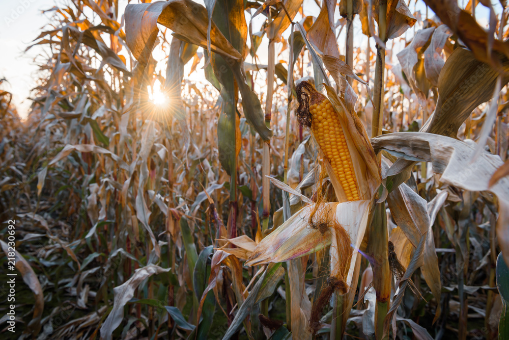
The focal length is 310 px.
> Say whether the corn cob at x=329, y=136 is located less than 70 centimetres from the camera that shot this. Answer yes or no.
yes
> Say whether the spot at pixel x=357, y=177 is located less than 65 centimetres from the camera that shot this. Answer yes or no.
yes
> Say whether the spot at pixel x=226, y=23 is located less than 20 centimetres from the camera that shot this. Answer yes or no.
no
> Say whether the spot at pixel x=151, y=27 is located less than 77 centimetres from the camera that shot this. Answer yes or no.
yes
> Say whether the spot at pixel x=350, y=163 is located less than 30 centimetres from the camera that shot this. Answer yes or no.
no
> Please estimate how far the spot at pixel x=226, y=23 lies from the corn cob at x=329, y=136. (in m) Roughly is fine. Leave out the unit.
0.27
